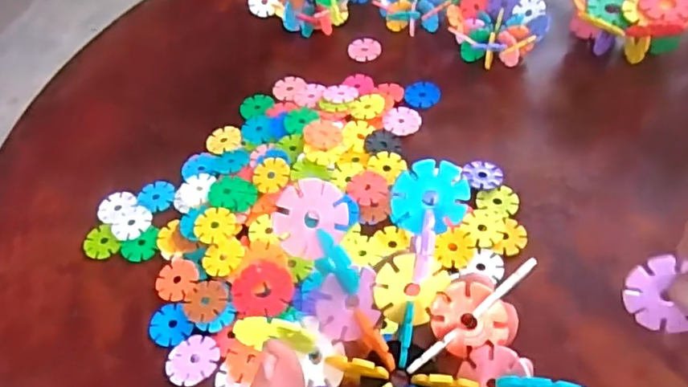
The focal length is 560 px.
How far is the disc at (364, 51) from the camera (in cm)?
56.6
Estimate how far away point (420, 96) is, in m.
0.520
